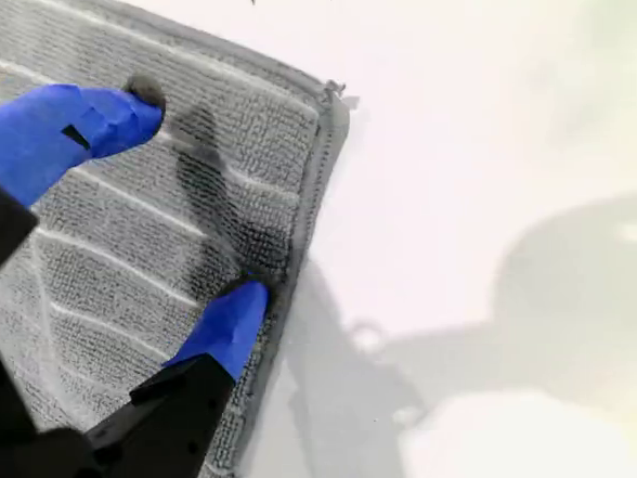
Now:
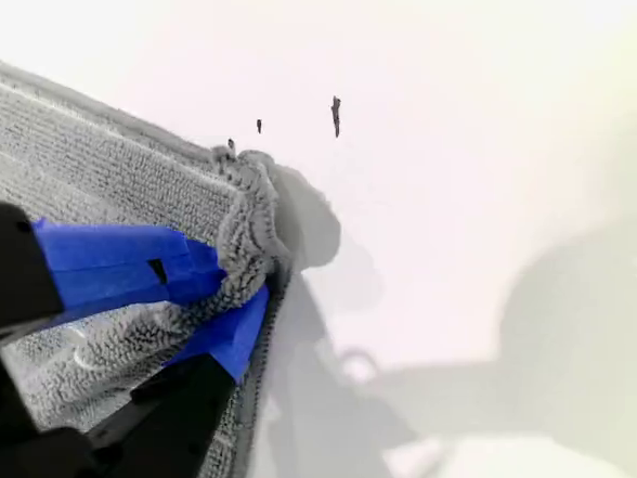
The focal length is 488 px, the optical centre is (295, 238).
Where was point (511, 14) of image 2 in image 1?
out of view
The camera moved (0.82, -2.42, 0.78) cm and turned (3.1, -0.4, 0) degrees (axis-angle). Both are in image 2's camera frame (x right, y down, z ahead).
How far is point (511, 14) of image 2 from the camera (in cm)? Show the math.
In image 1: out of view, so can't triangulate
Estimated depth ≈ 10.0 cm
